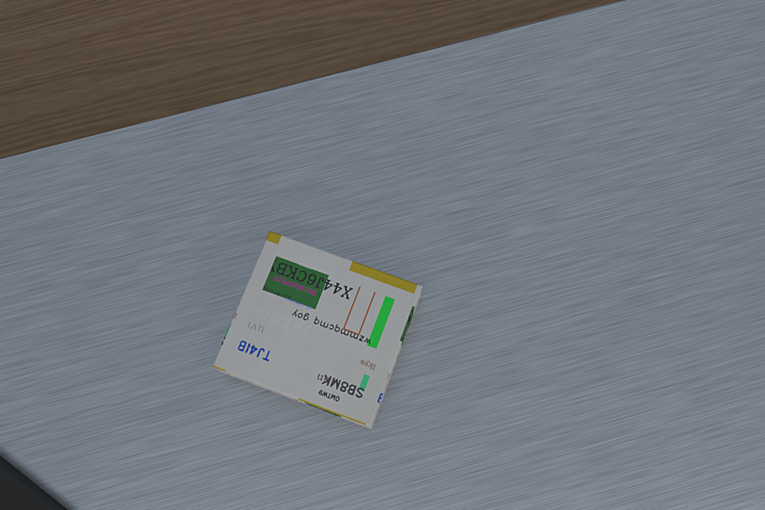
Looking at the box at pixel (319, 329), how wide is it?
About 3.4 inches.
